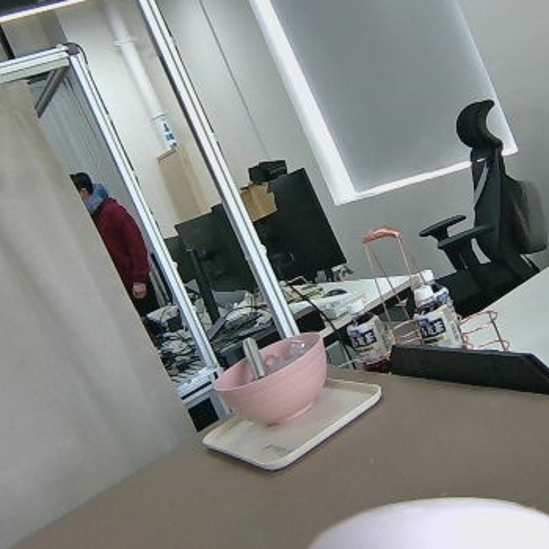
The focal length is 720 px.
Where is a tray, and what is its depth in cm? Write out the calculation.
Position in the image: (275, 446)
Opposite edges: (226, 454), (380, 393)
Size in the image = sqrt((380 - 226)^2 + (454 - 393)^2) = 166 px
Real size: about 26.1 cm
Distance from the camera = focal length * real size / size in the image = 720 * 26.1 / 166 = 113.2 cm
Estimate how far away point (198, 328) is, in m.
2.007
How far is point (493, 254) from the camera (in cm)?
307.3
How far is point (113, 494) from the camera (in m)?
1.210
